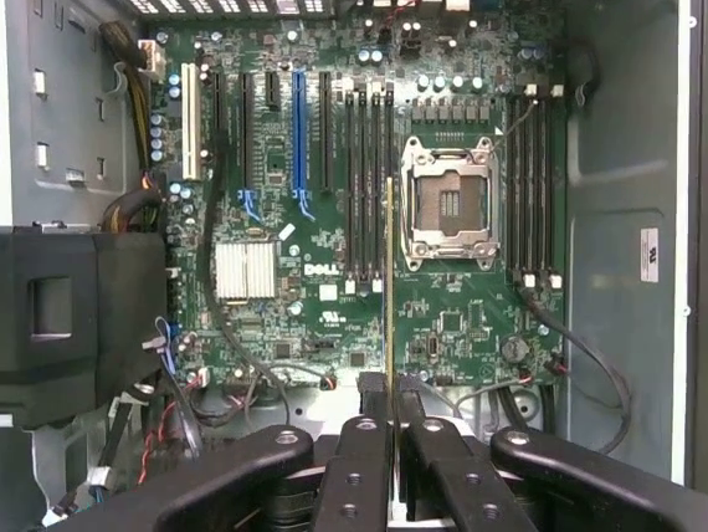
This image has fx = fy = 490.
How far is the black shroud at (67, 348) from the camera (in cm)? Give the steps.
Real size: about 9.9 cm
Edge pixels: (67, 233), (67, 418)
Size in the image = 418 - 233 = 185 px
Depth = focal length * real size / size in the image = 490 * 9.9 / 185 = 26.2 cm
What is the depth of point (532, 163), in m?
0.381
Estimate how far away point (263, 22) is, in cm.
37.8
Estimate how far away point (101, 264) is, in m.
0.273
